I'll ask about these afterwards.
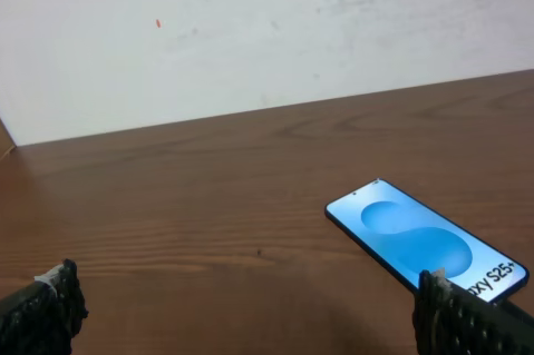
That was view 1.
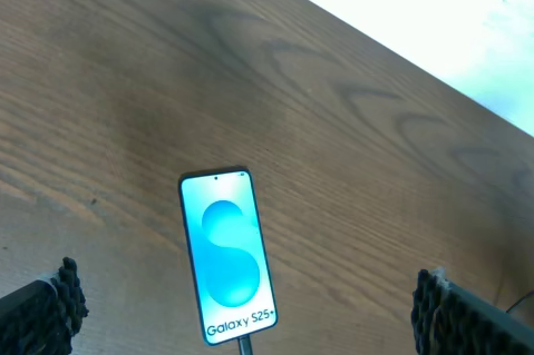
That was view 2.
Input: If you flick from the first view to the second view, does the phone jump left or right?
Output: left
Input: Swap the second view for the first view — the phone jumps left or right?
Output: right
